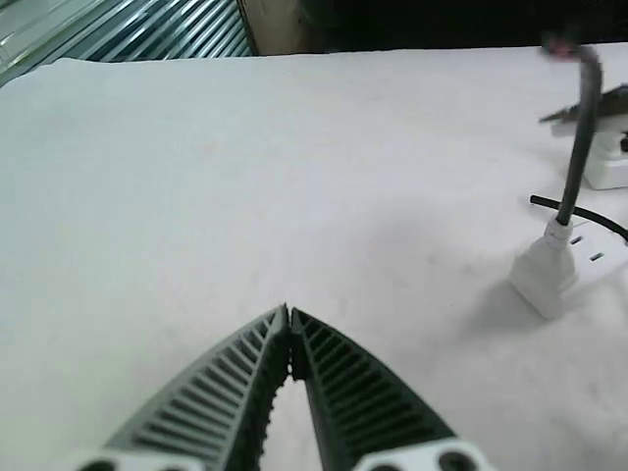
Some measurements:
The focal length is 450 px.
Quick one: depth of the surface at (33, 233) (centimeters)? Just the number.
25.7
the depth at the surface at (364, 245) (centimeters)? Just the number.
22.4
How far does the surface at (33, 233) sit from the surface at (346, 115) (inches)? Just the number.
7.8
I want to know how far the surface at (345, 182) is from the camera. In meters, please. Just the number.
0.251
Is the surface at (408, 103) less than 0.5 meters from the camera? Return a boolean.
true
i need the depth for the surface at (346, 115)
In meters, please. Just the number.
0.285
